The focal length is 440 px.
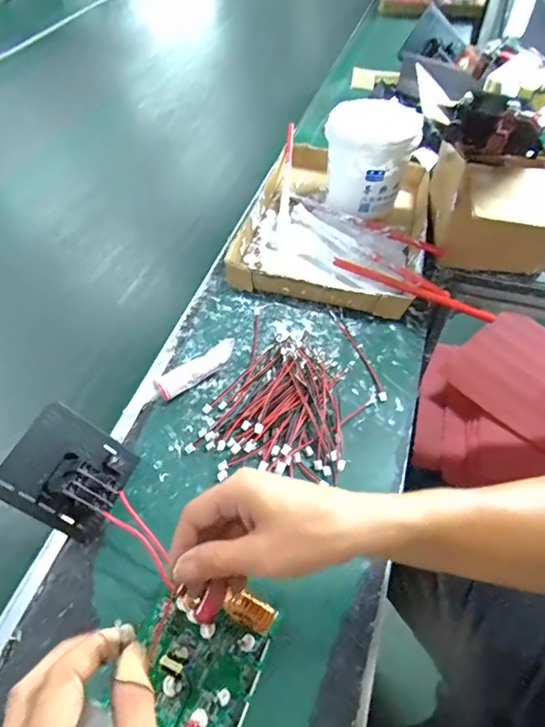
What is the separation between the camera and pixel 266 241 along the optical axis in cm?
63.6

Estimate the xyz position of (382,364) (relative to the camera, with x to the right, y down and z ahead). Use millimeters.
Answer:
(124, 1, 500)

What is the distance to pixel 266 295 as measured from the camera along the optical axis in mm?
570

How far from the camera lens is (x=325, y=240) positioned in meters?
0.64

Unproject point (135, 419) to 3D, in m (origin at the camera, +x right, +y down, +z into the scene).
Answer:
(-0.141, 0.058, 0.457)

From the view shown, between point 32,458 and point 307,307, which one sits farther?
point 307,307

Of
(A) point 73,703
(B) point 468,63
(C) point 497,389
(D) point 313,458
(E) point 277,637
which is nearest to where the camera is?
(A) point 73,703

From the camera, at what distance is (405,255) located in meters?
0.63

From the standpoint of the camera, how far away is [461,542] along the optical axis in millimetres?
293

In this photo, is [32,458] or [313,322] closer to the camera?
[32,458]

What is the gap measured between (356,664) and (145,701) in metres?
0.17

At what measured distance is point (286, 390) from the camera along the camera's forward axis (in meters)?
0.46

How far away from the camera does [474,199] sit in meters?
0.47

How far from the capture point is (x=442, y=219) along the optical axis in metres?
0.59

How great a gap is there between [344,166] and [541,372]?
67.5 centimetres

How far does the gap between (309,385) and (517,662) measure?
1.187 ft

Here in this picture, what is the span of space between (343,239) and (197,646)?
0.50 metres

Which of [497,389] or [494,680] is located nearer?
[494,680]

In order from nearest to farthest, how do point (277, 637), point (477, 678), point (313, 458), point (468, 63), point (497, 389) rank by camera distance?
1. point (277, 637)
2. point (313, 458)
3. point (477, 678)
4. point (468, 63)
5. point (497, 389)

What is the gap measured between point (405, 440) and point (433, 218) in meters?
0.36

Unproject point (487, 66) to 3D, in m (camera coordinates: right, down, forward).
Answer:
(0.364, -0.504, 0.753)

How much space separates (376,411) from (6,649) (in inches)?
14.84

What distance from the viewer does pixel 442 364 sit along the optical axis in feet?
3.45
